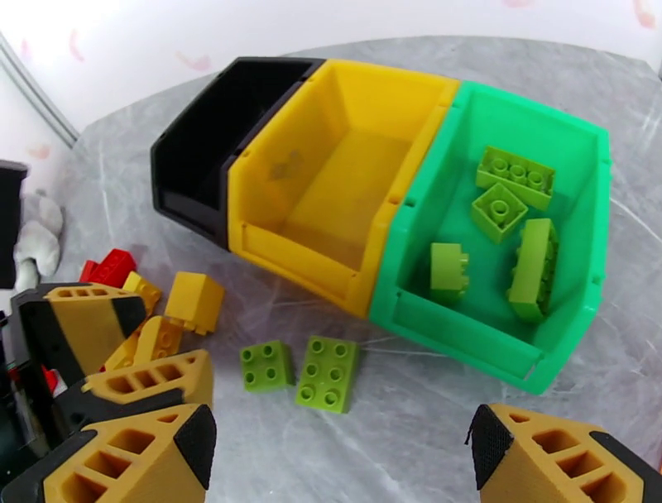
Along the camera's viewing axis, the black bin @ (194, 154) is 32.1 cm out.
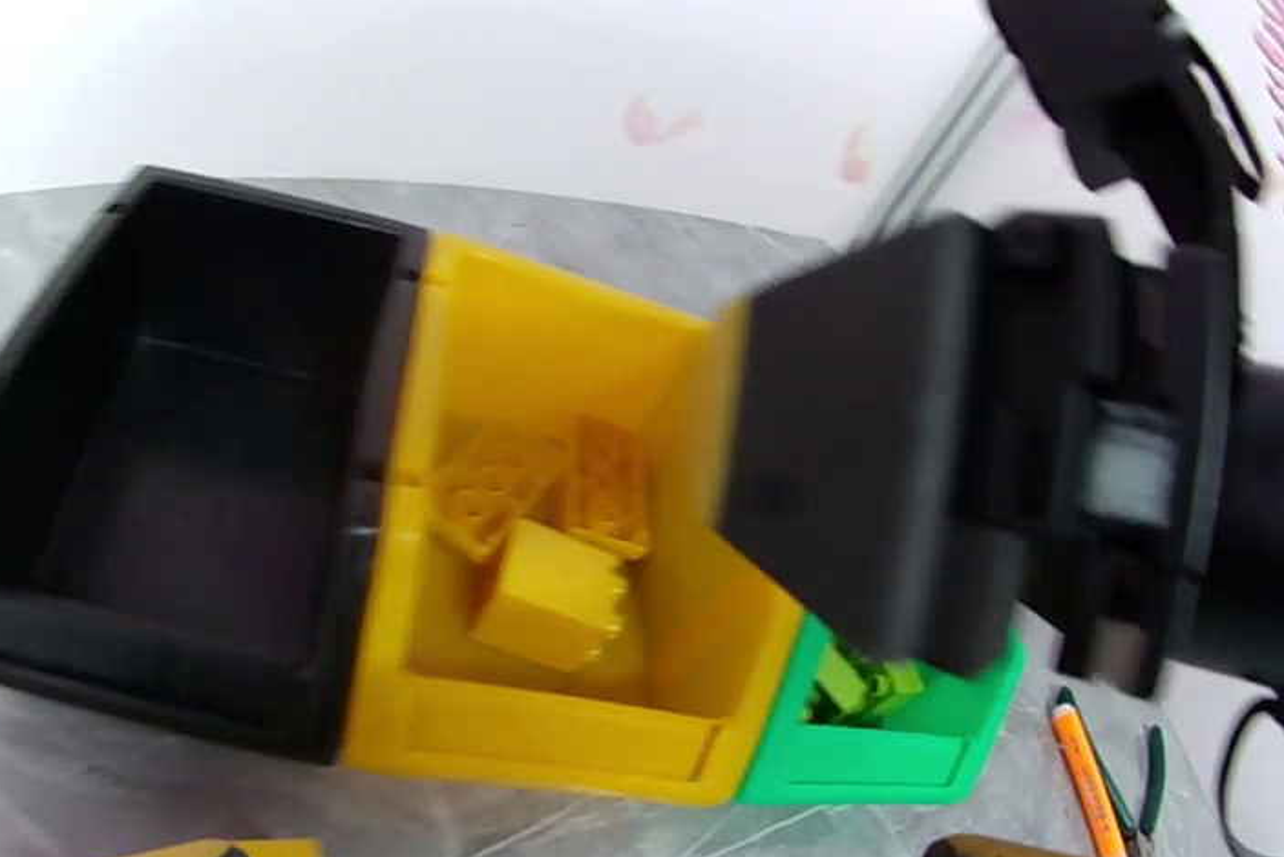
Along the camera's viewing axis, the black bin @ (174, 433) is 25.4 cm out.
